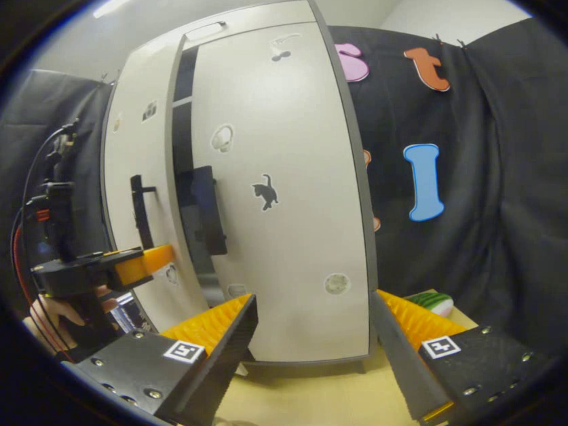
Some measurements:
(1) How much distance separates the camera from point (220, 240)?
A. 6.6cm B. 13.7cm C. 3.2cm D. 28.3cm
Solution: D. 28.3cm
(2) Tell me how far it is between point (235, 87) and point (442, 334).
A. 135.3cm B. 21.9cm C. 40.2cm D. 73.8cm
Solution: C. 40.2cm
(3) How far away from the viewer does point (457, 197) sit?
A. 13.2cm B. 56.8cm C. 34.9cm D. 21.5cm
Solution: B. 56.8cm
(4) distance camera point (345, 203)
A. 28.8cm B. 19.3cm
Solution: A. 28.8cm
(5) what is the distance from camera to point (469, 230) minus the distance to point (299, 152)
A. 14.0cm B. 28.3cm
Solution: B. 28.3cm
(6) Distance of point (442, 334) from the lens?
A. 0.8cm B. 3.4cm C. 6.9cm D. 1.7cm
Solution: C. 6.9cm
(7) I want to know how far point (235, 87) is from the camera.
A. 28.8cm B. 51.6cm
Solution: A. 28.8cm
(8) How far are point (299, 152) and point (220, 240) from each other?
A. 9.6cm B. 17.4cm
Solution: B. 17.4cm
